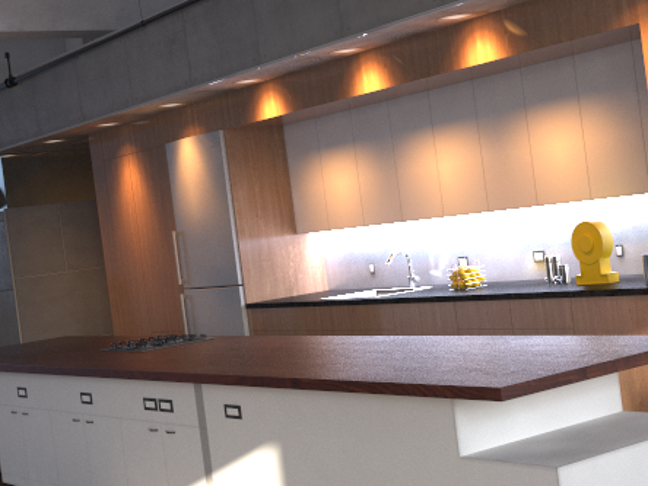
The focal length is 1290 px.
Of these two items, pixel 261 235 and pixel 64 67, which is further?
pixel 64 67

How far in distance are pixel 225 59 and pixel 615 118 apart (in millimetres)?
2986

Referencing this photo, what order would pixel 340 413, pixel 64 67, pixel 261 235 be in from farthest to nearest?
1. pixel 64 67
2. pixel 261 235
3. pixel 340 413

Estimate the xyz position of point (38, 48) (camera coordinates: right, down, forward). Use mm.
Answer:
(-2993, -2050, 13926)

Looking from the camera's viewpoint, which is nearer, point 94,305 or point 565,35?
point 565,35

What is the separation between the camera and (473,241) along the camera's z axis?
30.1 ft

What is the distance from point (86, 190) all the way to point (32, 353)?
4.92 metres

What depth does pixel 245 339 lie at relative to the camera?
7957mm

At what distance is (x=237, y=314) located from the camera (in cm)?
1042

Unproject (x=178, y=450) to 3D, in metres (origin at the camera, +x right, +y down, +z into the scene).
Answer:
(-0.75, 1.08, 6.86)

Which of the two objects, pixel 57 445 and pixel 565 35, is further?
pixel 57 445

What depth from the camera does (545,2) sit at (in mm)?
7194

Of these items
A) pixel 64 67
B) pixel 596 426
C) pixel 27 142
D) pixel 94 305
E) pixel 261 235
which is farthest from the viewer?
pixel 94 305

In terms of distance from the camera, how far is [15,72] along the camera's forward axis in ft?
45.2

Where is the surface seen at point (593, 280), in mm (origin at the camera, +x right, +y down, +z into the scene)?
(1598, 226, 7576)

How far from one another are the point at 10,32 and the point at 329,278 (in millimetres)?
3284

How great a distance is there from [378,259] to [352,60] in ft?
6.36

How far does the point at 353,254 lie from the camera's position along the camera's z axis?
1043 cm

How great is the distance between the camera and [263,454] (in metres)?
6.13

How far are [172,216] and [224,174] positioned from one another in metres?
1.07

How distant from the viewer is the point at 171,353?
7626 mm

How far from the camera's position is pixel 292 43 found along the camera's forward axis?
8.49m

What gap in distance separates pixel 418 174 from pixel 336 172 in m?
1.03
